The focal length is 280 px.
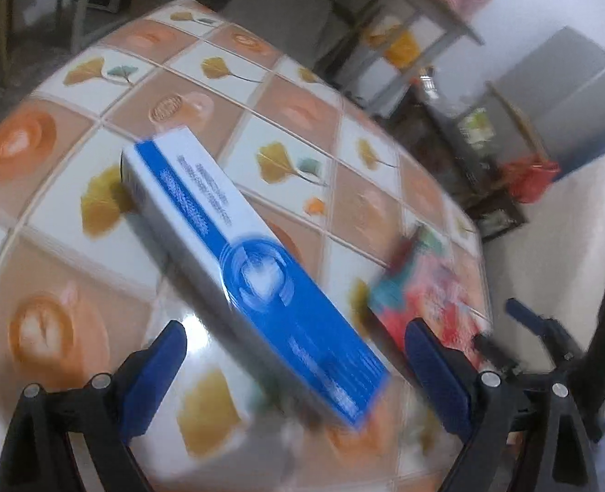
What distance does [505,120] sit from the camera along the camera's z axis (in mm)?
1325

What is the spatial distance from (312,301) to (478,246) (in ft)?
1.311

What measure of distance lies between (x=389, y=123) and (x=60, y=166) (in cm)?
163.5

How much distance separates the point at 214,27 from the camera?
28.2cm

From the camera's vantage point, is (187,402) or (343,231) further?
(343,231)

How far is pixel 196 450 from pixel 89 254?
11.9 cm

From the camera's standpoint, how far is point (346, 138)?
30.9 centimetres

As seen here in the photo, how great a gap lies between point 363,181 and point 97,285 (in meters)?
0.257

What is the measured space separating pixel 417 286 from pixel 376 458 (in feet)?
0.466

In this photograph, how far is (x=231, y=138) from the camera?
213mm

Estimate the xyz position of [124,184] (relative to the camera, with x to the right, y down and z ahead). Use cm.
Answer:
(-10.7, -3.7, 14.3)

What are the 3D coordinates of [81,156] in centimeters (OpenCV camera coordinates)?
(-14.2, -5.8, 13.4)

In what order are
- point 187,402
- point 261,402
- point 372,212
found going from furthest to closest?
point 372,212 > point 261,402 > point 187,402

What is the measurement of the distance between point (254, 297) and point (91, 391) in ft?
0.283

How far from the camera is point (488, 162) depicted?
3.946 ft

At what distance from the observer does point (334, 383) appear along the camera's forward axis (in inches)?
5.30

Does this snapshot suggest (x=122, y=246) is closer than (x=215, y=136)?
Yes

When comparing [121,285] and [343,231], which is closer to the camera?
[121,285]

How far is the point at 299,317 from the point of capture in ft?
0.460

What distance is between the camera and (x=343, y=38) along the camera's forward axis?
102.3cm

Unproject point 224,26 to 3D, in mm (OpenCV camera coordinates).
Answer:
(-107, -309, 296)

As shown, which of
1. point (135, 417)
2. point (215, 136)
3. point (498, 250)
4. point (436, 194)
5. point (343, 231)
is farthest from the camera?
point (498, 250)

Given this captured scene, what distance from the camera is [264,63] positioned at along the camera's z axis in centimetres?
29.5
